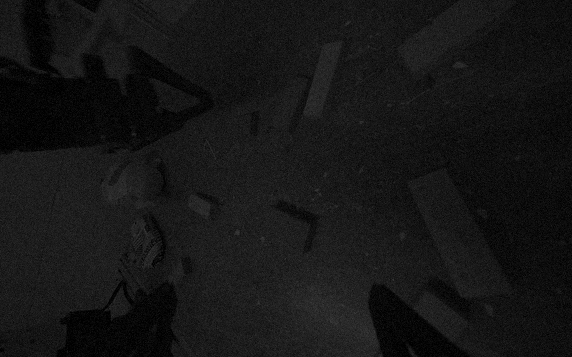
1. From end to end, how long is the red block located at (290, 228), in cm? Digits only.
6.1
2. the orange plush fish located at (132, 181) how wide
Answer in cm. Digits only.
10.9
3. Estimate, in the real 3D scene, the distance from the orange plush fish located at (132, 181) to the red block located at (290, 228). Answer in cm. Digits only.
43.5
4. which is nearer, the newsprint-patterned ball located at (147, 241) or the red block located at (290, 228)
red block
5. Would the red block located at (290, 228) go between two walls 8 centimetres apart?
yes
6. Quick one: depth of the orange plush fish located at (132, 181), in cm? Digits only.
46.9
